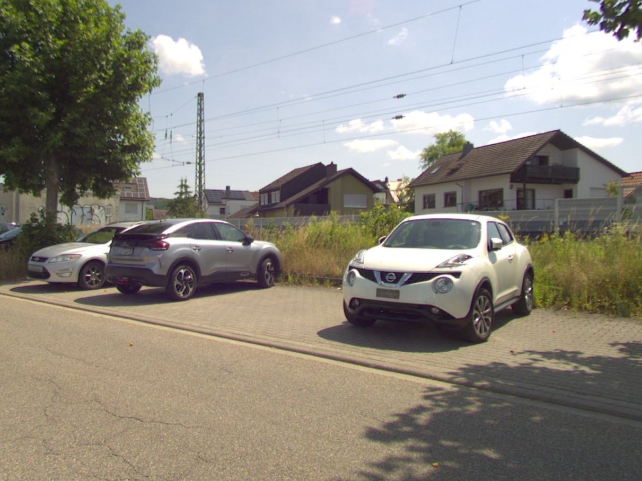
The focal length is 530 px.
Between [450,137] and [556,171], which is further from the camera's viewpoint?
[450,137]

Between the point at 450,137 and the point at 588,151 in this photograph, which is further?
the point at 450,137

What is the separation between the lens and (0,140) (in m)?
12.7

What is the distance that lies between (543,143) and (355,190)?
1572cm

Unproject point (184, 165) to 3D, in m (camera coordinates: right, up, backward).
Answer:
(-10.84, 5.76, -40.58)

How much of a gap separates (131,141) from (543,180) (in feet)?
121

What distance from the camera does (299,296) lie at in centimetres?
1096

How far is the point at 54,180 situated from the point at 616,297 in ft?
43.7

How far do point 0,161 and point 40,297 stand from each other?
489 cm

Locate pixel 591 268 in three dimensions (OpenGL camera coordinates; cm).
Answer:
(469, -46, -1022)

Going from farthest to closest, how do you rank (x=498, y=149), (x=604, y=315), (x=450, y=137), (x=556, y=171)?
(x=450, y=137)
(x=498, y=149)
(x=556, y=171)
(x=604, y=315)

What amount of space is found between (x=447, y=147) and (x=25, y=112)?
57.1 metres

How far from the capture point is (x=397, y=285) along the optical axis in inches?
256

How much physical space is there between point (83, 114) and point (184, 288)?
6660 millimetres

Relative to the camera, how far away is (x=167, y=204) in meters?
68.0

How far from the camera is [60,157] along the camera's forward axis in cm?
1376

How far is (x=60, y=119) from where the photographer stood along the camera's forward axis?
1307 centimetres

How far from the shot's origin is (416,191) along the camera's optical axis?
55.4 metres

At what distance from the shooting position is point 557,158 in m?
47.4

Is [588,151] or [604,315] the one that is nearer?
[604,315]

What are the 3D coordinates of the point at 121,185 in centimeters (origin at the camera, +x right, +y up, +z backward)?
(-663, 176, -1678)

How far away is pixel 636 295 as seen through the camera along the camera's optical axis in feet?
30.8

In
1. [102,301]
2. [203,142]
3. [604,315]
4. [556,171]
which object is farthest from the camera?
[556,171]
